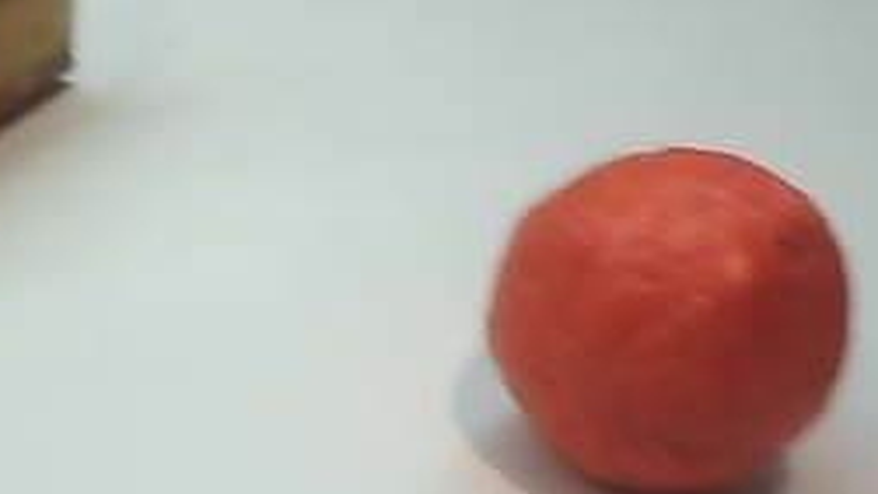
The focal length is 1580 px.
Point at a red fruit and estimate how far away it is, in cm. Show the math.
Location: (669, 320)
Edge pixels: (487, 324), (848, 324)
Size in the image = 848 - 487 = 361 px
Actual size ≈ 7.2 cm
Distance = focal length · actual size / size in the image = 1580 · 7.2 / 361 = 31.5 cm
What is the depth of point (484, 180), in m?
0.463
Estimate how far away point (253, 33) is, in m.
0.533
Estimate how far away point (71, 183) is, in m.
0.439
